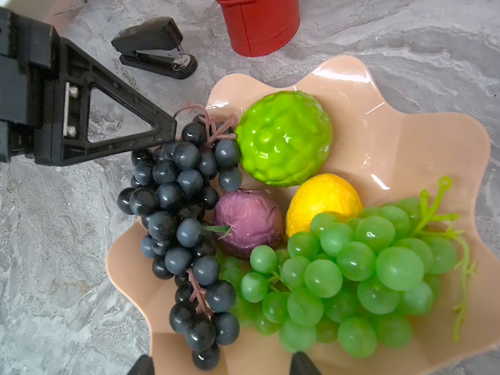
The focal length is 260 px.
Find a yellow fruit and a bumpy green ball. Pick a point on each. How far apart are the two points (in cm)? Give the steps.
Yellow fruit: pixel (321, 199), depth ≈ 17.9 cm
Bumpy green ball: pixel (285, 137), depth ≈ 17.8 cm
Gap across the image ≈ 4.6 cm
Depth gap = 17.9 − 17.8 = 0.1 cm
Straight-line distance = √(gap across the image² + depth gap²) = √(4.6² + 0.1²) = 4.6 cm
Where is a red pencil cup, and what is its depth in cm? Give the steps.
Position in the image: (258, 20)
Opposite edges: (225, 22), (299, 22)
Size in pixels = 299 − 225 = 74 px
True size ≈ 9.0 cm
Distance = focal length × true size / size in pixels = 260 × 9.0 / 74 = 31.6 cm
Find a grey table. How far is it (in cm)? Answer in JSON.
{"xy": [4, 252], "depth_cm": 34.8}
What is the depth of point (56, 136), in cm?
15.0
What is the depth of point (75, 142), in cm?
15.7
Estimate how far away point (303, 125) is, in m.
0.178
